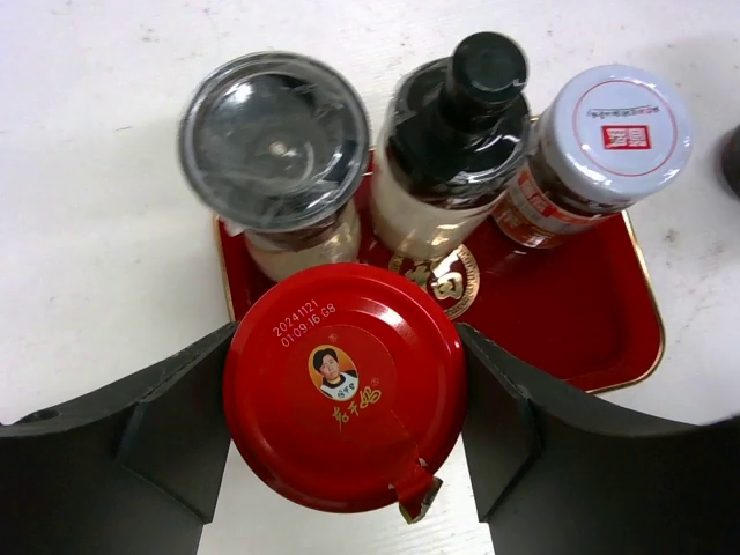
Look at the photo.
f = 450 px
the point at <74, 260> z distance from camera: 27.2 centimetres.
3D dist the point at <334, 82> to the point at <171, 335>: 18.4 centimetres.
the point at <334, 82> observed depth: 15.1 centimetres.
